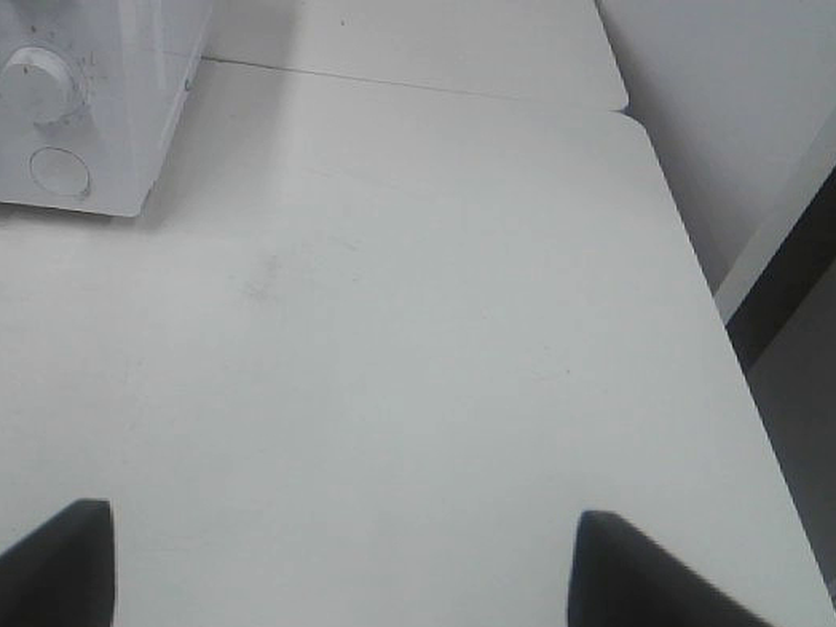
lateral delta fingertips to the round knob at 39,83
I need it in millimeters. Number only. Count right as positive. -160
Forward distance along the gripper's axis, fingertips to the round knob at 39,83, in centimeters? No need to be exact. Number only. 35
